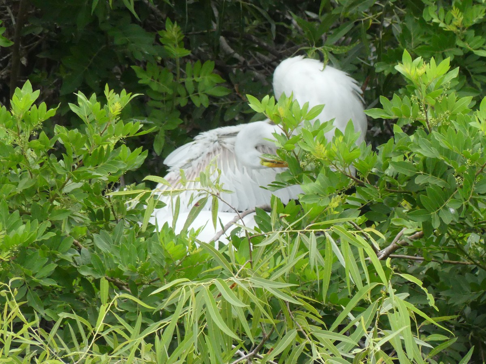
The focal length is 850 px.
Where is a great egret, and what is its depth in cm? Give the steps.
Position in the image: (254, 140)
Opposite edges: (154, 219), (349, 77)
Span in the image = √((349 − 154)² + (219 − 77)²) = 241 px
Actual span ≈ 50.0 cm
Depth = focal length × actual span ÷ span in the image = 850 × 50.0 ÷ 241 = 176.3 cm
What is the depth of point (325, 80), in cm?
174.7
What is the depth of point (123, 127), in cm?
124.2
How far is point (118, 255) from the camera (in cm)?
116.0
